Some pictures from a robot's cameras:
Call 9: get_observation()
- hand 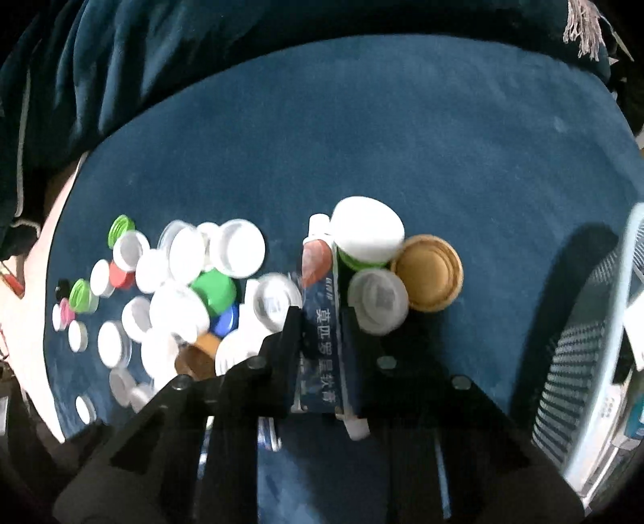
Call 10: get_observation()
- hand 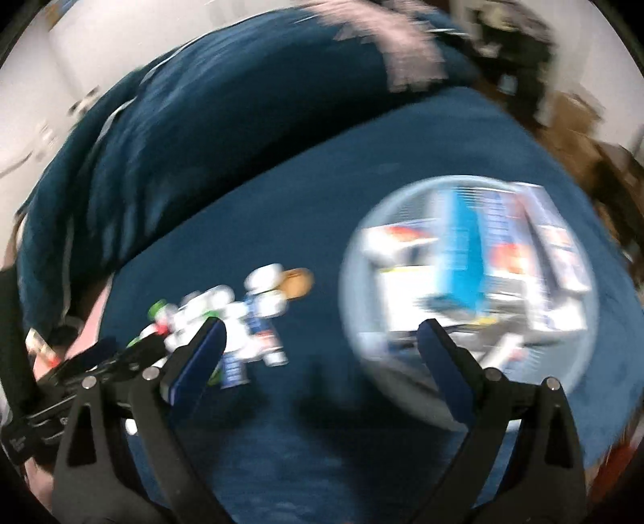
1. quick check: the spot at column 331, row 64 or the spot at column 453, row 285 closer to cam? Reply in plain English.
Of the spot at column 453, row 285 and the spot at column 331, row 64, the one nearer the lens is the spot at column 453, row 285.
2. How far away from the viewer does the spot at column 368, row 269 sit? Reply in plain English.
The camera is separated from the spot at column 368, row 269 by 21.9 cm.
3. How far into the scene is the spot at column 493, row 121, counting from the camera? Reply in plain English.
The scene depth at the spot at column 493, row 121 is 40.2 cm.
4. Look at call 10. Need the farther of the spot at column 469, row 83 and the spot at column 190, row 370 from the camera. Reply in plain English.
From the camera's viewpoint, the farther of the spot at column 469, row 83 and the spot at column 190, row 370 is the spot at column 469, row 83.
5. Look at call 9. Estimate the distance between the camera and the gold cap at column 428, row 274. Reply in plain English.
The gold cap at column 428, row 274 appears at a camera distance of 12.7 cm.
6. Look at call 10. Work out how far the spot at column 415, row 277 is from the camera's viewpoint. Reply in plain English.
The range from the camera to the spot at column 415, row 277 is 19.7 cm.
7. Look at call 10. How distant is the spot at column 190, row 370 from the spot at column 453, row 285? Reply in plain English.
The distance of the spot at column 453, row 285 from the spot at column 190, row 370 is about 17.7 cm.
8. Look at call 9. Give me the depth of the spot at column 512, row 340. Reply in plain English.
The distance between the camera and the spot at column 512, row 340 comes out to 11.4 cm.
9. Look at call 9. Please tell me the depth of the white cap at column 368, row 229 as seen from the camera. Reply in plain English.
The photo places the white cap at column 368, row 229 at a depth of 13.0 cm.
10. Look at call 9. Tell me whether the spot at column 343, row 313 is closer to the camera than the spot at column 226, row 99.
yes
